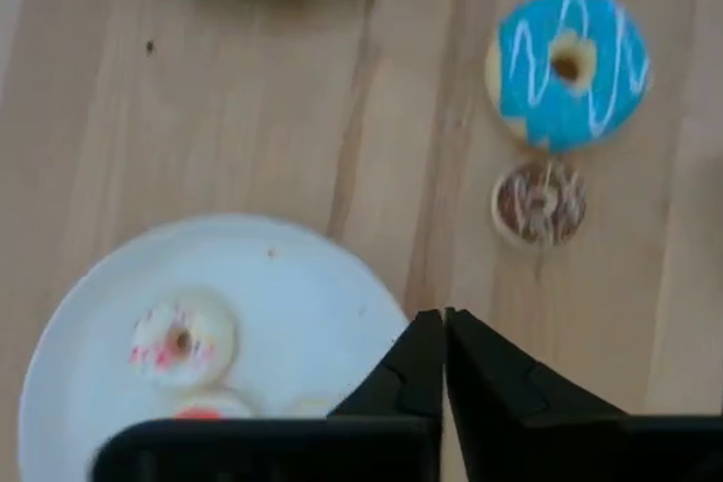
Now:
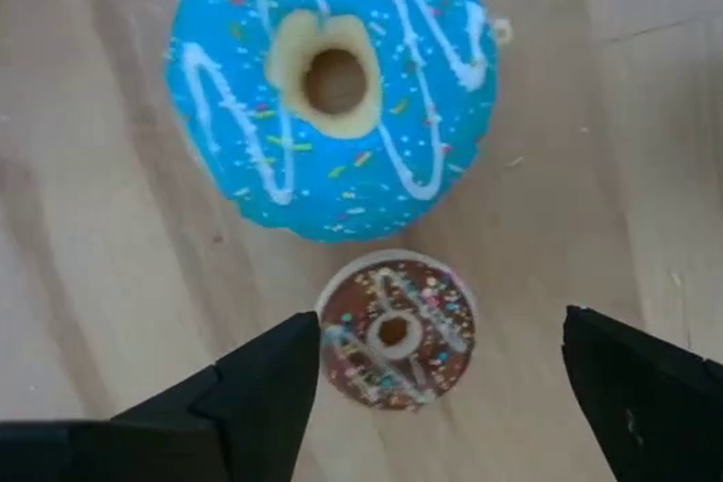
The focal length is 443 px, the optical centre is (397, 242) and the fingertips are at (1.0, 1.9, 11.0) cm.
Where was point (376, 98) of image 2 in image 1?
[589, 80]
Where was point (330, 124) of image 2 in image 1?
[564, 83]
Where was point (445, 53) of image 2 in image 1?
[629, 73]
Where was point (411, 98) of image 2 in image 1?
[606, 87]
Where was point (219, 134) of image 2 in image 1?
[518, 62]
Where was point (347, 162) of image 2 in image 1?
[569, 100]
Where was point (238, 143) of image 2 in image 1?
[525, 70]
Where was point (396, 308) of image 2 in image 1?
[551, 185]
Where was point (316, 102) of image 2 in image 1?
[556, 73]
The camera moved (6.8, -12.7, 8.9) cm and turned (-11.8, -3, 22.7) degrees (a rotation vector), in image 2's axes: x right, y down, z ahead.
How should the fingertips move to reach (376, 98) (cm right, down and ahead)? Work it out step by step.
In image 1: (589, 80)
Lens distortion: small
Corrected for the turn = (589, 80) rotated by (11.8, 3, -22.7) degrees = (534, -116)
Shift in y = -116 − 98 = -214 px
Pixels from centre = -116 − 242 = -358 px
Depth = (focal length × move down − pixels from centre × move ahead) / shift = (443 × (-12.7) − (-358) × 8.9) / (-214) = (-5626.1 − (-3186.2)) / (-214) = -2439.9 / (-214) = 11.4 cm
Right of the camera = (x − centre x) × depth / focal length = (376 − 397) × 11.4 / 443 = -0.5 cm
Down from the camera = (y − centre y) × depth / focal length = (98 − 242) × 11.4 / 443 = -3.7 cm
Offset = (right, down, depth) − fingertips = (-0.5, -3.7, 11.4) − (1.0, 1.9, 11.0) = (-1.5, -5.6, 0.4) cm
Between the fingers? no
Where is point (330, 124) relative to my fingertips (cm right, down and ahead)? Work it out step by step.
In image 1: (564, 83)
Lens distortion: small
Corrected for the turn = (564, 83) rotated by (11.8, 3, -22.7) degrees = (508, -100)
Shift in y = -100 − 124 = -224 px
Pixels from centre = -100 − 242 = -342 px
Depth = (focal length × move down − pixels from centre × move ahead) / shift = (443 × (-12.7) − (-342) × 8.9) / (-224) = (-5626.1 − (-3043.8)) / (-224) = -2582.3 / (-224) = 11.5 cm
Right of the camera = (x − centre x) × depth / focal length = (330 − 397) × 11.5 / 443 = -1.7 cm
Down from the camera = (y − centre y) × depth / focal length = (124 − 242) × 11.5 / 443 = -3.1 cm
Offset = (right, down, depth) − fingertips = (-1.7, -3.1, 11.5) − (1.0, 1.9, 11.0) = (-2.7, -5.0, 0.5) cm
Between the fingers? no
